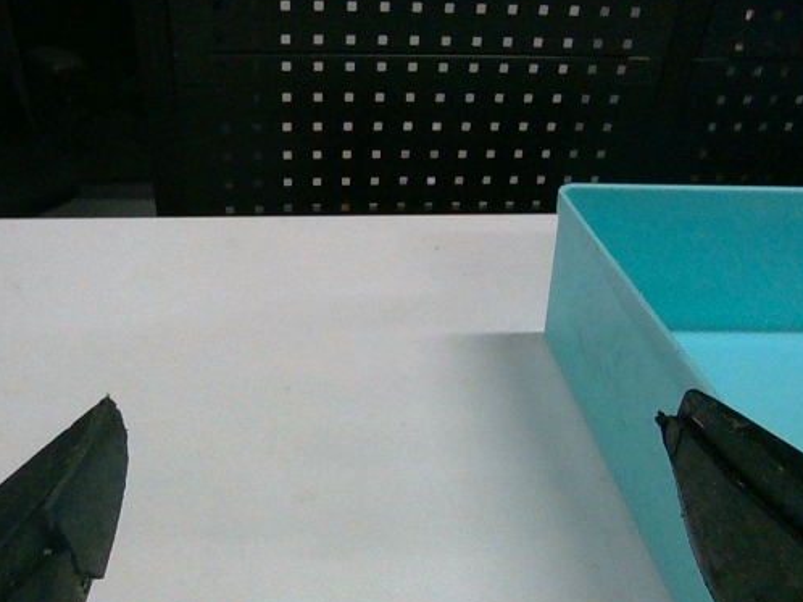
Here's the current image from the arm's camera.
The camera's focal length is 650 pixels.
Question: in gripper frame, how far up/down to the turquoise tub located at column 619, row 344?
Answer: Shift 114 millimetres down.

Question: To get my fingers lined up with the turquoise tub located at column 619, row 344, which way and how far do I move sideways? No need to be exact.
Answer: Around 124 millimetres to the right.

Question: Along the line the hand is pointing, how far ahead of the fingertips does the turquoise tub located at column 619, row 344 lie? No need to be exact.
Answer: 174 millimetres more.

